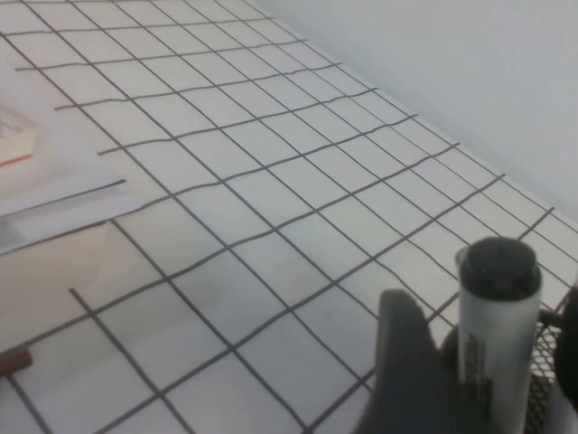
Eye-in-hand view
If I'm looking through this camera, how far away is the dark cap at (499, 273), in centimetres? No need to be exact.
11 centimetres
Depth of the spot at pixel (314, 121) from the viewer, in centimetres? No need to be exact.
45 centimetres
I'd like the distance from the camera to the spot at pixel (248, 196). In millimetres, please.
341 millimetres
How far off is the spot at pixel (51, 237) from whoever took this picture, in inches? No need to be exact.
8 inches
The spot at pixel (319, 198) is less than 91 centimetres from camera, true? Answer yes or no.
yes
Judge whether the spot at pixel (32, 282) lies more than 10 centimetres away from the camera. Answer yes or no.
yes
